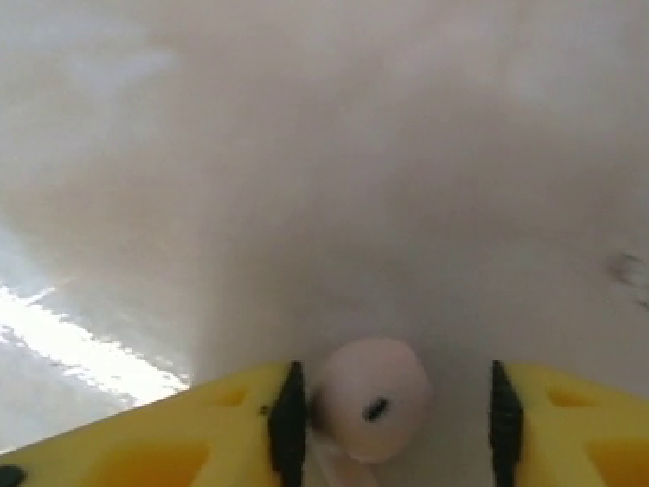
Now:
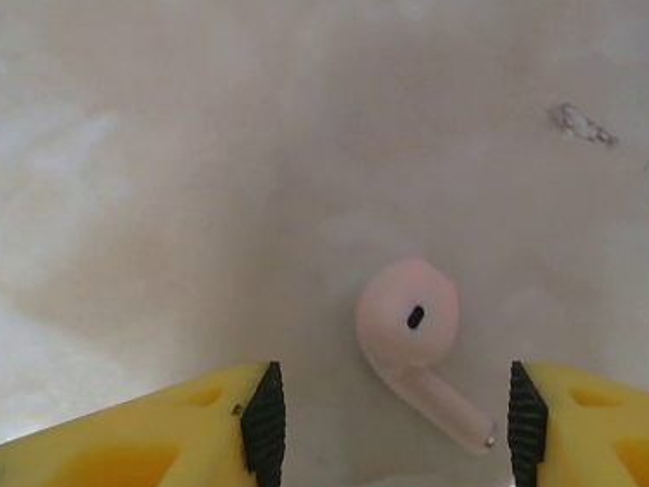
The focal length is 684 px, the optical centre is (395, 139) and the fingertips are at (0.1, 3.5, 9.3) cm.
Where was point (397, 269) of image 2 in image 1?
[379, 344]
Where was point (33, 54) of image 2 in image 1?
out of view
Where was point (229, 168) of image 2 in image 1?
[263, 161]
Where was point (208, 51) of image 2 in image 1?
[296, 32]
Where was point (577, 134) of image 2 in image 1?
[628, 292]
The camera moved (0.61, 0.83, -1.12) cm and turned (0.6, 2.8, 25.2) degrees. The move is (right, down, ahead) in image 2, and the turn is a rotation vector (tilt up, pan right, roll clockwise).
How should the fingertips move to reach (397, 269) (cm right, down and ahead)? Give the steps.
Match in image 1: (379, 344)
Lens distortion: small
Corrected for the turn = (379, 344) rotated by (-0.6, -2.8, -25.2) degrees = (437, 346)
Shift in y = 346 - 269 = 77 px
Pixels from centre = 346 - 139 = 207 px
Depth = (focal length * move down - pixels from centre * move ahead) / shift = (684 * 0.83 - 207 * (-1.12)) / 77 = (567.72 - (-231.84)) / 77 = 799.56 / 77 = 10.4 cm
Right of the camera = (x - centre x) * depth / focal length = (397 - 395) * 10.4 / 684 = 0.0 cm
Down from the camera = (y - centre y) * depth / focal length = (269 - 139) * 10.4 / 684 = 2.0 cm
Offset = (right, down, depth) - fingertips = (0.0, 2.0, 10.4) - (0.1, 3.5, 9.3) = (-0.1, -1.5, 1.1) cm
Between the fingers? no
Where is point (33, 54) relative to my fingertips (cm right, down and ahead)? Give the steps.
Match in image 1: out of view, so can't triangulate
Depth ≈ 10.7 cm
Right of the camera = (x - centre x) * depth / focal length = (33 - 395) * 10.7 / 684 = -5.7 cm
Down from the camera = (y - centre y) * depth / focal length = (54 - 139) * 10.7 / 684 = -1.3 cm
Offset = (right, down, depth) - fingertips = (-5.7, -1.3, 10.7) - (0.1, 3.5, 9.3) = (-5.8, -4.8, 1.4) cm
Between the fingers? no
